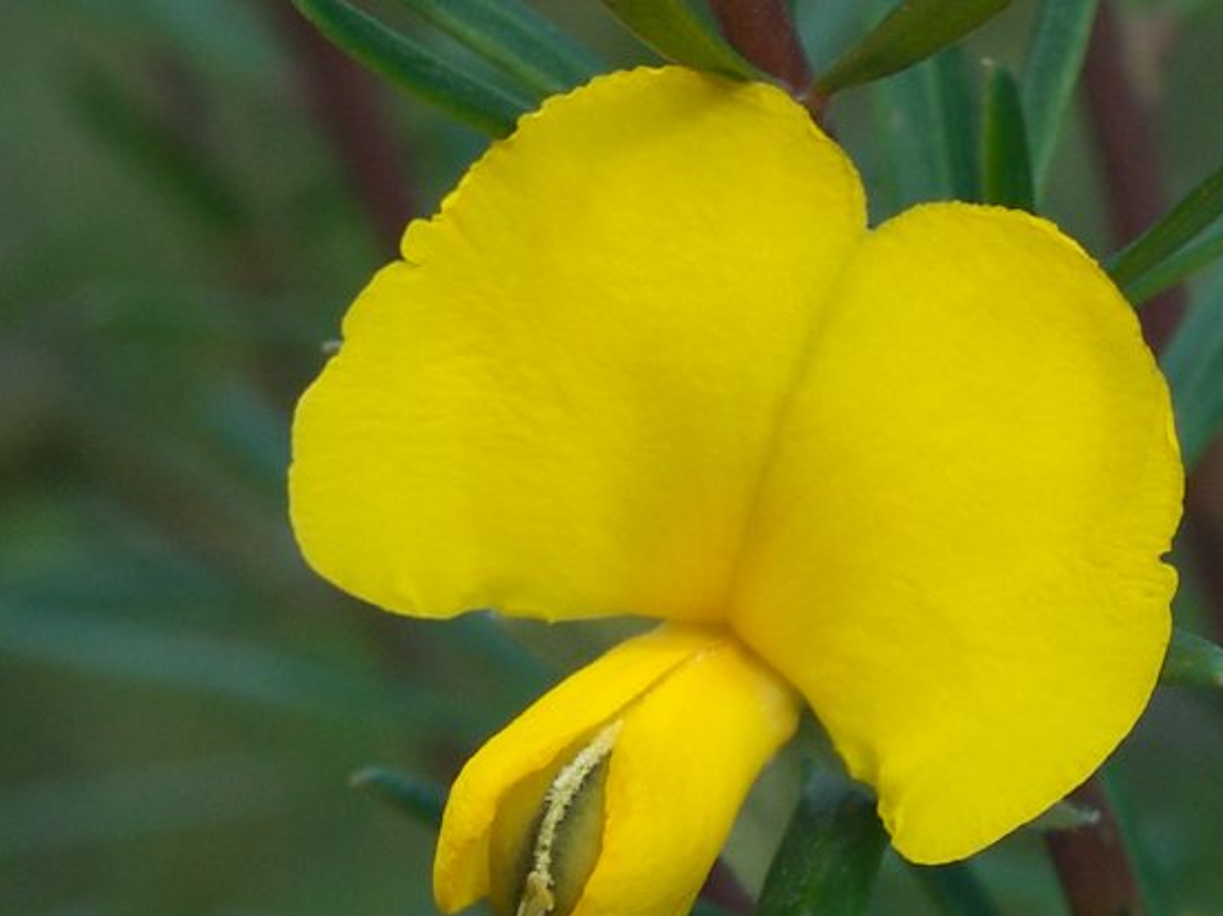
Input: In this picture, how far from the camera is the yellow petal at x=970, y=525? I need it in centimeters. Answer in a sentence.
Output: The distance from the camera to the yellow petal at x=970, y=525 is 7.2 cm.
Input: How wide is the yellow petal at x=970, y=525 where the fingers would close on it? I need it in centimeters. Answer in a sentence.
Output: From the image, the width of the yellow petal at x=970, y=525 is estimated at 0.7 cm.
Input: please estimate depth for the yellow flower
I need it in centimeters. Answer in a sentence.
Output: Looking through the camera, the yellow flower is about 7.5 cm away.
